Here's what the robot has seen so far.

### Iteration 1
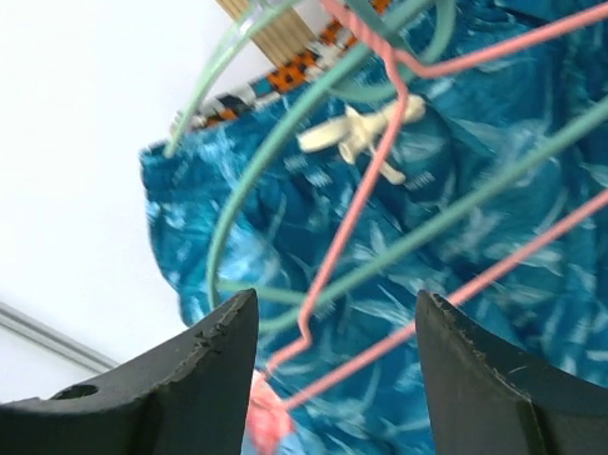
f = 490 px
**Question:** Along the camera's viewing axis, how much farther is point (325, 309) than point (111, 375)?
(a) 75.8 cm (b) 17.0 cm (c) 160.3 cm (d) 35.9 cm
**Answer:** (d)

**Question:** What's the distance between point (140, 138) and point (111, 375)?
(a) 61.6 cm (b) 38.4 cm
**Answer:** (a)

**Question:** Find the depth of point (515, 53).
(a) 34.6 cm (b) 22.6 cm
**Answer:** (a)


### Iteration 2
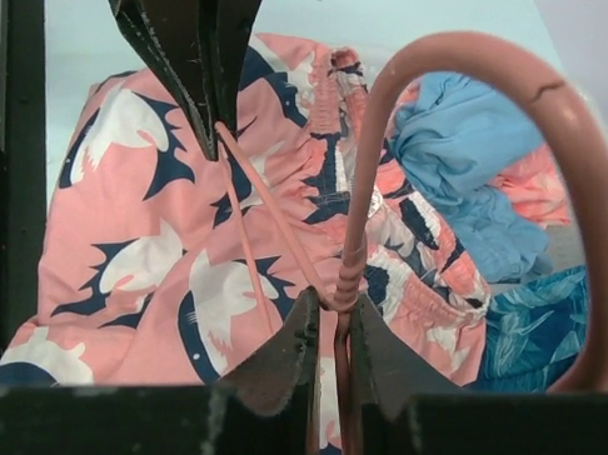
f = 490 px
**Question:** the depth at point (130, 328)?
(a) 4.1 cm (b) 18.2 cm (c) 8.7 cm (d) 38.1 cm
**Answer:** (d)

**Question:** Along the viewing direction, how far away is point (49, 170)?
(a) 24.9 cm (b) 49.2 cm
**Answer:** (b)


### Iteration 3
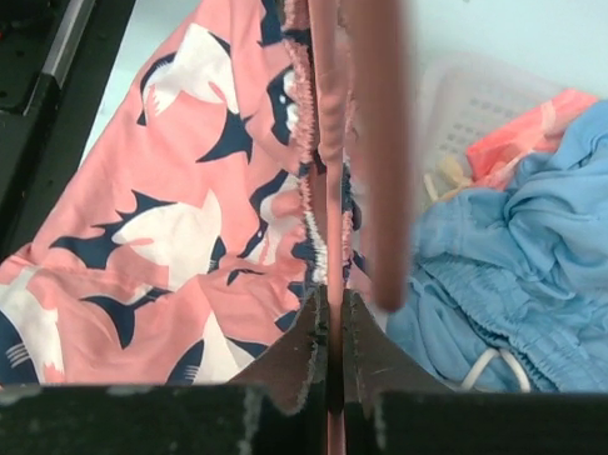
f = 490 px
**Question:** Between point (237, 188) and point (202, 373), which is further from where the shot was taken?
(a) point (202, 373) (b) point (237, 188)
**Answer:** (b)

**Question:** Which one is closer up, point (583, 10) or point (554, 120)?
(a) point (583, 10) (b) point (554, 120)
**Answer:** (b)


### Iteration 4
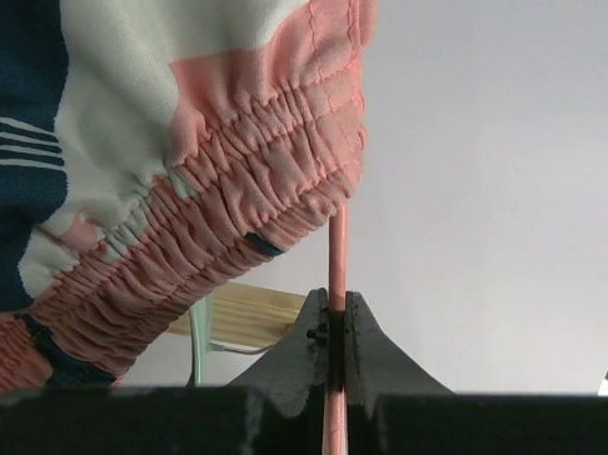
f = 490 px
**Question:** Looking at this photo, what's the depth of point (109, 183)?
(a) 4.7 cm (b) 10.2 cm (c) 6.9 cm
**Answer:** (b)

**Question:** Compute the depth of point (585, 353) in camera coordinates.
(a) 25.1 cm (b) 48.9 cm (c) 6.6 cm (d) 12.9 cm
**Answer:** (b)

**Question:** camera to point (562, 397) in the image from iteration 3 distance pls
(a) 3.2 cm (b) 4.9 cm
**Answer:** (a)


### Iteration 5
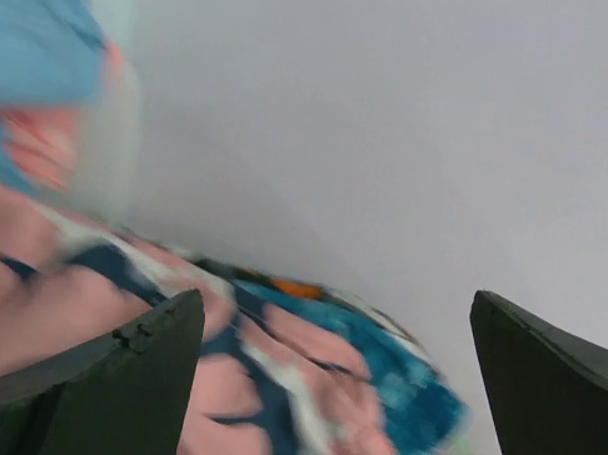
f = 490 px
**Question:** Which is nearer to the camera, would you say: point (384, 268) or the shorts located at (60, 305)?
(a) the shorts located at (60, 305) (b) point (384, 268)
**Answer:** (a)

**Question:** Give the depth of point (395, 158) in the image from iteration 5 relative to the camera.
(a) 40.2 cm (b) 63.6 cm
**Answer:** (b)

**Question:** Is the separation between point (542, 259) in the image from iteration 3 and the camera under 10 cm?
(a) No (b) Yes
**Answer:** (a)

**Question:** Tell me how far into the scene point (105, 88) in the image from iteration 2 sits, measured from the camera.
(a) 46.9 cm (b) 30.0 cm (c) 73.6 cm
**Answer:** (a)

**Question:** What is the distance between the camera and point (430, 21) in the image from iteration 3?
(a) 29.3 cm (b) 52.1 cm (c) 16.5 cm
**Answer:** (b)

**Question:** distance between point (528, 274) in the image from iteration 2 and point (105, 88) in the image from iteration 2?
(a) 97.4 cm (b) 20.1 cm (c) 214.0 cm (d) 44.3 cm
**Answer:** (d)

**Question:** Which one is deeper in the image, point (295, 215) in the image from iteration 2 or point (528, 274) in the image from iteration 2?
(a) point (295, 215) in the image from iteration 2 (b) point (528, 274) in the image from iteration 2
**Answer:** (b)

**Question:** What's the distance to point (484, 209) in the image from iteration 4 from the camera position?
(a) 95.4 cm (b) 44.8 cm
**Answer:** (b)

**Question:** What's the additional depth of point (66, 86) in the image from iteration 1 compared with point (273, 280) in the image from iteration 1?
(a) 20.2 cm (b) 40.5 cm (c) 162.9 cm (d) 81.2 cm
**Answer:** (a)

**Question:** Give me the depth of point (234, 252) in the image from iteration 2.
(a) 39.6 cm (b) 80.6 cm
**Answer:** (a)

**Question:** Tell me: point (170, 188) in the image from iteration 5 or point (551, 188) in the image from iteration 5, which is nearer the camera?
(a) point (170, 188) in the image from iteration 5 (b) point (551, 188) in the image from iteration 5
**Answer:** (b)

